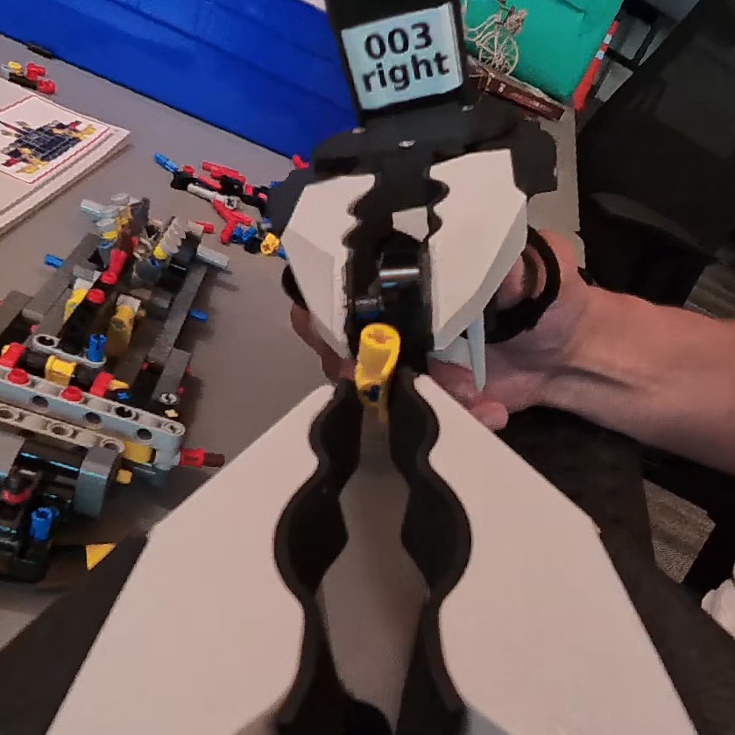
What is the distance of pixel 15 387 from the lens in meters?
0.22

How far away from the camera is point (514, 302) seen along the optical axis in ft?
0.76

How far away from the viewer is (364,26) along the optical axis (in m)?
0.27

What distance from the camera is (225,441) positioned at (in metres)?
0.28

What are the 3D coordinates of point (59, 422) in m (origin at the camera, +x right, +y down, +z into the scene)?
(-0.097, 0.020, 0.225)

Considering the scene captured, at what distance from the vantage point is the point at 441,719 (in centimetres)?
7.0

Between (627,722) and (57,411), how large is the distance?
20.2 centimetres

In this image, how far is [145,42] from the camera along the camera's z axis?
0.53 metres

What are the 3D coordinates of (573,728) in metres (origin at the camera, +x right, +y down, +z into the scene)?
(0.021, 0.037, 0.065)

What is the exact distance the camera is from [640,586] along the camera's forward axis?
84 millimetres

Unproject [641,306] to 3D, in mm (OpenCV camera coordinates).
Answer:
(138, -27, 360)

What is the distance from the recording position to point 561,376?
1.152ft

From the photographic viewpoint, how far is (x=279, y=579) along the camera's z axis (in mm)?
85
